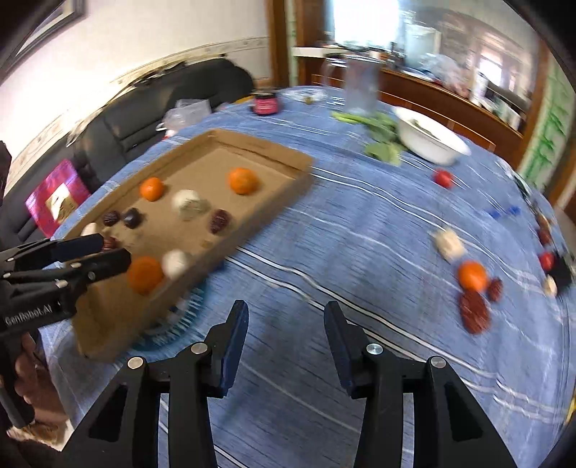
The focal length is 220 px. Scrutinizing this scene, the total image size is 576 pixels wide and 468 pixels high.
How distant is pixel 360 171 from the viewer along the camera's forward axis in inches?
10.90

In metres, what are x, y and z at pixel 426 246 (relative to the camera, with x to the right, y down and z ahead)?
(0.150, -0.002, 0.199)

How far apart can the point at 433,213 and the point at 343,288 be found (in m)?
0.16

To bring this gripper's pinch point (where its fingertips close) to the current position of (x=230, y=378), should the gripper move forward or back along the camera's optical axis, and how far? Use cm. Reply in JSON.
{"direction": "back", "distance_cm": 5.9}

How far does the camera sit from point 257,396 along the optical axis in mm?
130

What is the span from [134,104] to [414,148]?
1203mm

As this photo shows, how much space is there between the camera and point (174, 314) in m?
0.17

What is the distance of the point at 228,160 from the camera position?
1.007 ft

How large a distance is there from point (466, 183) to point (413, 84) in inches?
26.33

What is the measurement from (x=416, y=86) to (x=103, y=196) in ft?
3.45

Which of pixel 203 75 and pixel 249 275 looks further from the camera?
pixel 203 75

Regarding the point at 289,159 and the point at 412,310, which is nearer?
the point at 412,310

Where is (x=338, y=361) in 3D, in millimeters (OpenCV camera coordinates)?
(22, 46, 81)

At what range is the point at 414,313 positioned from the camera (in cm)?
16.0

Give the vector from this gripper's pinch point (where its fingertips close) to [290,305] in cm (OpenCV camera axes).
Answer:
(0.3, 0.9, 4.3)

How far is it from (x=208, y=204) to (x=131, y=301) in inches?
5.54

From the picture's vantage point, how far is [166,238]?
219mm

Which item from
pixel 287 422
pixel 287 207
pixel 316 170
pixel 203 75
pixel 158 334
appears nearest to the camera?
pixel 287 422

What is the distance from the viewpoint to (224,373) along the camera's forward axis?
0.07 meters

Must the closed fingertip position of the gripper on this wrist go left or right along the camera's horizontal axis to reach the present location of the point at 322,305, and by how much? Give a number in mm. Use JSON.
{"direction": "right", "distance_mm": 29}

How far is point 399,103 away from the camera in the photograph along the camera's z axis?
69.4 centimetres

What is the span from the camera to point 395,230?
8.39 inches

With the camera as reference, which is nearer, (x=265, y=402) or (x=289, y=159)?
(x=265, y=402)

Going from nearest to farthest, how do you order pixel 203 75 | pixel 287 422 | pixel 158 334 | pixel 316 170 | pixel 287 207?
pixel 287 422 < pixel 158 334 < pixel 287 207 < pixel 316 170 < pixel 203 75

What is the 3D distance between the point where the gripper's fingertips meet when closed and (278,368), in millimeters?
52

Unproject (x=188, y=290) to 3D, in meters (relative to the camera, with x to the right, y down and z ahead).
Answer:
(-0.084, 0.037, 0.178)

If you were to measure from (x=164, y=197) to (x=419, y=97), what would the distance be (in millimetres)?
953
